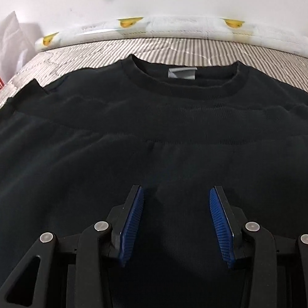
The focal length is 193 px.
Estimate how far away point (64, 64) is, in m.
0.333
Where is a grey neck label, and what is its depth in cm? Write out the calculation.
Position in the image: (182, 73)
Edge pixels: (167, 73), (195, 73)
Size in pixels = 195 - 167 = 28 px
Physical size: about 3.7 cm
Depth = focal length * physical size / size in pixels = 193 * 3.7 / 28 = 25.5 cm
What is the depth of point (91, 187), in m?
0.127
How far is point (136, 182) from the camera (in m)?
0.134
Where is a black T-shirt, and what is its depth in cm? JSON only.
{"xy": [173, 154], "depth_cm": 15.3}
